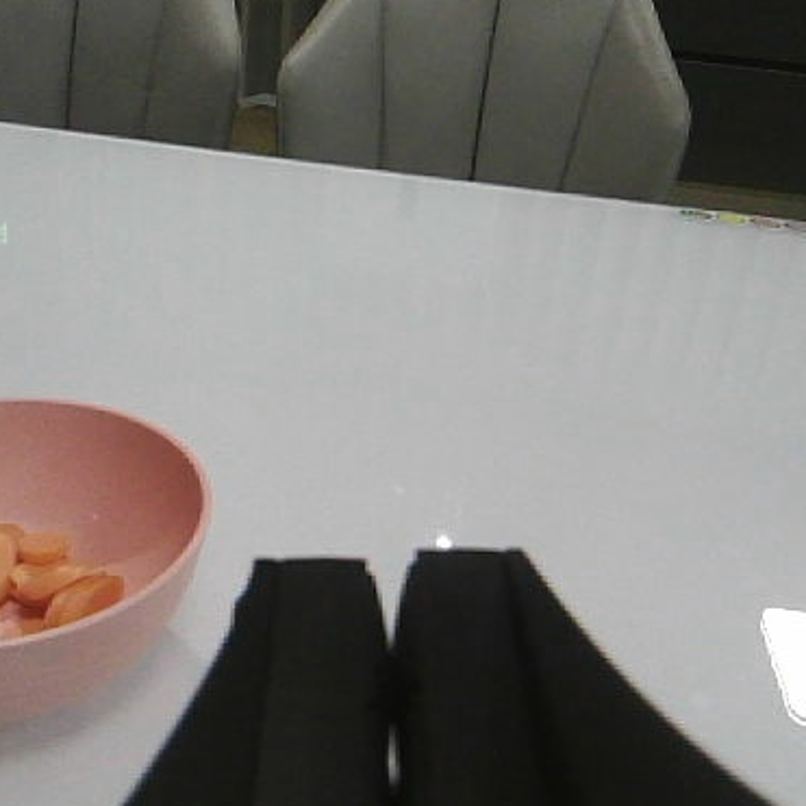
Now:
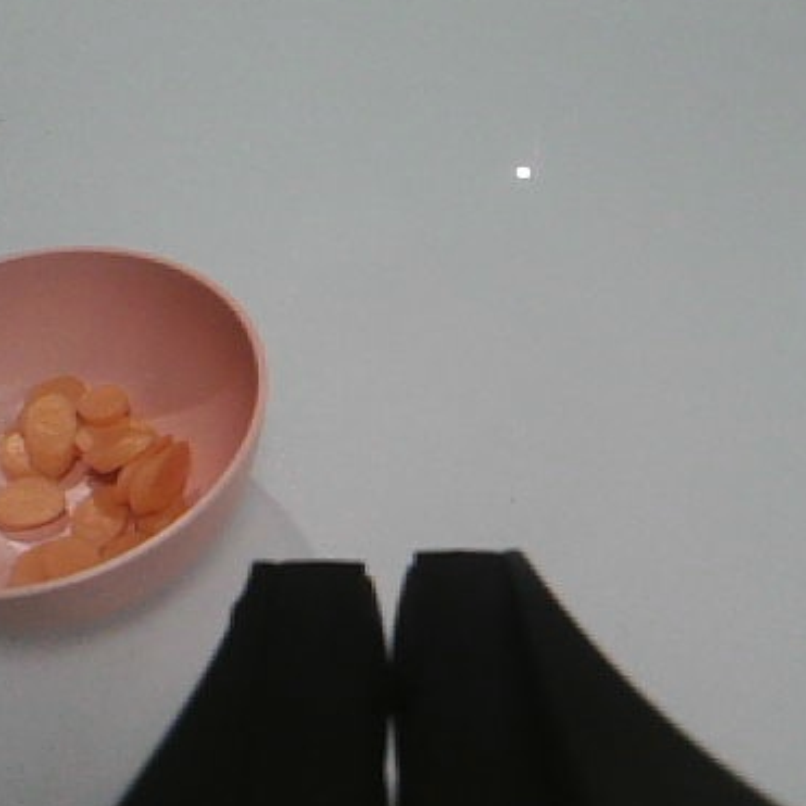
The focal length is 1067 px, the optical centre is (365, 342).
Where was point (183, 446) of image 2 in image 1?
[116, 579]
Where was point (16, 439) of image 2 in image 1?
out of view
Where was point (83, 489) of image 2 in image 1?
[11, 624]
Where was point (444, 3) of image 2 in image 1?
[388, 292]
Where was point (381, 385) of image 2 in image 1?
hidden
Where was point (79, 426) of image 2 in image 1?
[17, 563]
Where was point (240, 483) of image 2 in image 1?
[173, 595]
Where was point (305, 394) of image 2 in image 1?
[235, 568]
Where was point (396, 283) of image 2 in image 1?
[330, 490]
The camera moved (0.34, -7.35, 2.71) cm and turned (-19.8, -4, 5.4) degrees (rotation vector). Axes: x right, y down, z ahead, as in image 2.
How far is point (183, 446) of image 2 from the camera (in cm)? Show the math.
Match in image 1: (116, 579)
Lens distortion: small
Corrected for the turn = (116, 579) rotated by (19.8, 4, -5.4) degrees = (203, 224)
Disparity in y = 224 - 446 = -222 px
Pixels from centre = 224 - 342 = -118 px
Depth = (focal length · move down - pixels from centre · move ahead) / disparity = (1067 · (-7.35) - (-118) · 2.71) / (-222) = (-7842.45 - (-319.78)) / (-222) = -7522.67 / (-222) = 33.9 cm
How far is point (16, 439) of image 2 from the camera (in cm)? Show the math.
Match in image 1: out of view, so can't triangulate
Estimated depth ≈ 35.6 cm
